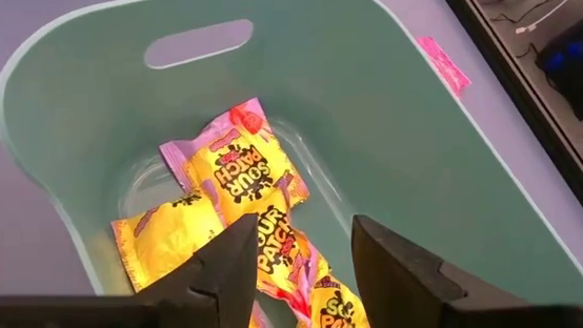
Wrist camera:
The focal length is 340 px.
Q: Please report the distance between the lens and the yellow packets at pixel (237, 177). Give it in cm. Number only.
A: 22.7
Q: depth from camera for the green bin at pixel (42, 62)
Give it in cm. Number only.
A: 11.6
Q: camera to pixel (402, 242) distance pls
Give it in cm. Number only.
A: 8.5
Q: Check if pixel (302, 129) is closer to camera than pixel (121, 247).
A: no
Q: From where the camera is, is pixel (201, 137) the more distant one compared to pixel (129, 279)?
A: yes
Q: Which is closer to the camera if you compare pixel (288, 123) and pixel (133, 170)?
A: pixel (133, 170)
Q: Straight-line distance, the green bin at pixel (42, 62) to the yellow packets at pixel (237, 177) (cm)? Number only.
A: 13.0
